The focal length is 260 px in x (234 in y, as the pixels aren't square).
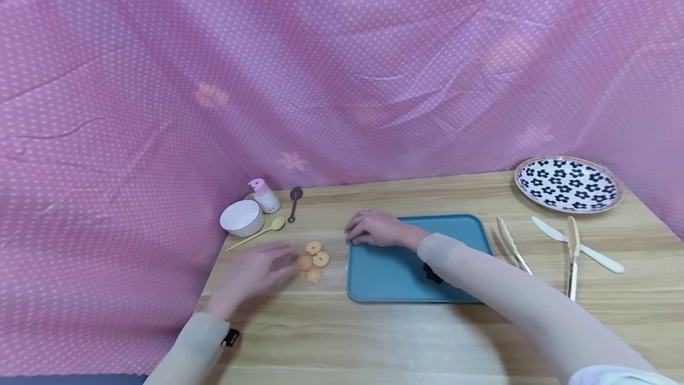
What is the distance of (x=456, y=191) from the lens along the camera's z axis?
0.69 metres

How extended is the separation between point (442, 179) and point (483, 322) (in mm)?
404

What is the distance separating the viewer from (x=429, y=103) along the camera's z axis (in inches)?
21.13

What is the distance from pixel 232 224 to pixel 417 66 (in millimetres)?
603

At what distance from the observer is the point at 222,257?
68.4cm

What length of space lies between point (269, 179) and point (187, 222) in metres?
0.26

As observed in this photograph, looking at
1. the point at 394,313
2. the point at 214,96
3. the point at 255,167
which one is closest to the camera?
the point at 394,313

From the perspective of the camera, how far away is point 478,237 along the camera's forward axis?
566mm

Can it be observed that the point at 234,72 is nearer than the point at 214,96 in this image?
Yes

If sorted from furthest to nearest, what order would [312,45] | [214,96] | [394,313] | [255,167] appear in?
[255,167] → [214,96] → [394,313] → [312,45]

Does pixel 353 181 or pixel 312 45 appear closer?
pixel 312 45

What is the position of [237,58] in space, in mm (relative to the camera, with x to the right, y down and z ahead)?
(-200, -272, 470)

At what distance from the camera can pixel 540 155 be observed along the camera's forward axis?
26.16 inches

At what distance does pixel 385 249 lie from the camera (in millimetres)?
595

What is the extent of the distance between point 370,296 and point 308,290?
138mm

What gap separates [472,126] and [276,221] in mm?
566

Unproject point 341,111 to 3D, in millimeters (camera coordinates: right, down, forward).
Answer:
(-12, -203, 581)

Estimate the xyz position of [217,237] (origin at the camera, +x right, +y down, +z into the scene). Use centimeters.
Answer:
(-35.1, 13.3, 69.7)

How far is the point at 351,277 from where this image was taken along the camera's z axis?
0.56 metres

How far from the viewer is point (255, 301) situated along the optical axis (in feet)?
1.89

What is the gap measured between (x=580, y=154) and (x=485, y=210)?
0.33 meters

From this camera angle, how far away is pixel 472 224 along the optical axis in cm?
58.9

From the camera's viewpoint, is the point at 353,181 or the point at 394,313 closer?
the point at 394,313
